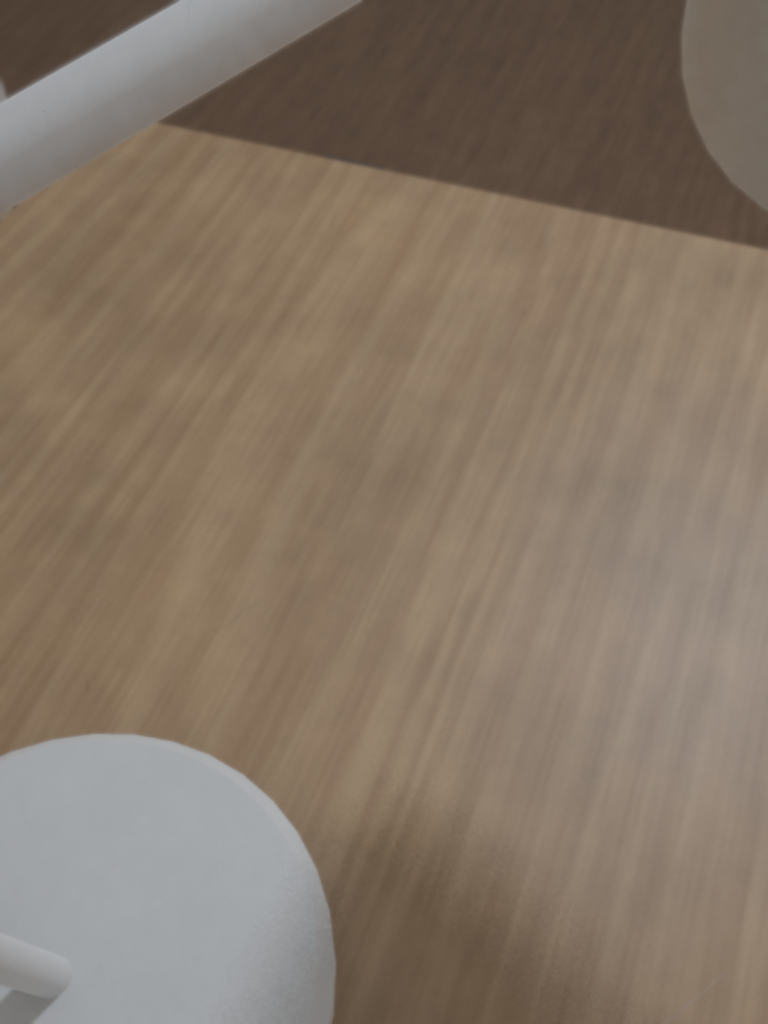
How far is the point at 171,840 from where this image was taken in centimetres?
34.8

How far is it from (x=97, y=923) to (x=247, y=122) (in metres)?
1.92

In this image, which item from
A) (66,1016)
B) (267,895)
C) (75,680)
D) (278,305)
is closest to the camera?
(66,1016)

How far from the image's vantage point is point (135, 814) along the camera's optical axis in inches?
13.93

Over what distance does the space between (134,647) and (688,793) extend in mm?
208

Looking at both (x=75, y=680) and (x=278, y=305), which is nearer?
(x=75, y=680)

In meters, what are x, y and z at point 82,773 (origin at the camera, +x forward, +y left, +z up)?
(0.363, 0.100, -0.087)

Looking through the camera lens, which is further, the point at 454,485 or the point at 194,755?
the point at 454,485

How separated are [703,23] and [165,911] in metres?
0.29

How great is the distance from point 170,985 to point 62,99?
10.30 inches

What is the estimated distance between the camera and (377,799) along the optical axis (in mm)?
376

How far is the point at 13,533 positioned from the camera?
45.1 cm

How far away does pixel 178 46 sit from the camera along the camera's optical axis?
0.483ft

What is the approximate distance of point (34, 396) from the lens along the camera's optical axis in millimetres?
502

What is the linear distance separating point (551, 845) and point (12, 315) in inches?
14.18

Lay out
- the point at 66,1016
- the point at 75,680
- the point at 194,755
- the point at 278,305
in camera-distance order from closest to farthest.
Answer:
the point at 66,1016
the point at 194,755
the point at 75,680
the point at 278,305

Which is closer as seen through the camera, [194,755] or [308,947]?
[308,947]

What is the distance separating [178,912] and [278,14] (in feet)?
0.88

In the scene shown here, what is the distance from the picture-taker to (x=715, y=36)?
0.817 ft

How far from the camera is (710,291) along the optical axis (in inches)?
21.47

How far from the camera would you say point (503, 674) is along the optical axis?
40.7 centimetres

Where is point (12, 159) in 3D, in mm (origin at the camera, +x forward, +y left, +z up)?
(143, 49, 46)

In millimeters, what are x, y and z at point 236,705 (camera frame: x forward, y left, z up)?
(399, 54, -71)
